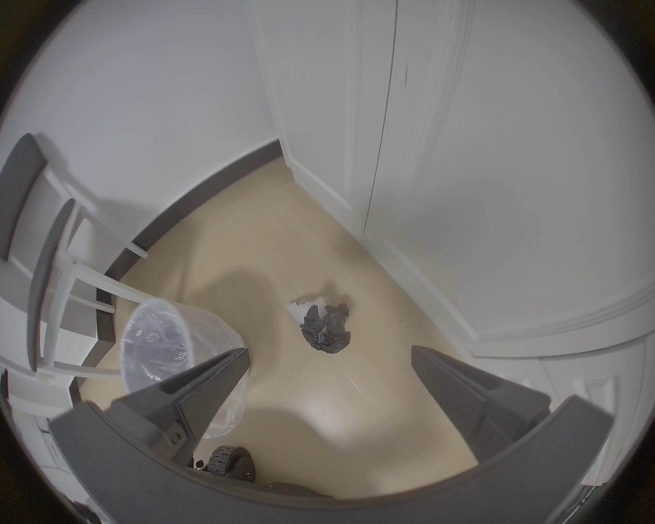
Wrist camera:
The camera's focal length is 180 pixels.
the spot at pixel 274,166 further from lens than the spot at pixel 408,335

Yep.

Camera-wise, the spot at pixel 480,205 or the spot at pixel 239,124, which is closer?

The spot at pixel 480,205.

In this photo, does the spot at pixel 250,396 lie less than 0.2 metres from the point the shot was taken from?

Nope.

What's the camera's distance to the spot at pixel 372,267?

0.501 metres.

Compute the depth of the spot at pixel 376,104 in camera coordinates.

0.171 metres.

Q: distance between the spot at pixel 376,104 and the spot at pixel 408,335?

0.485 metres.

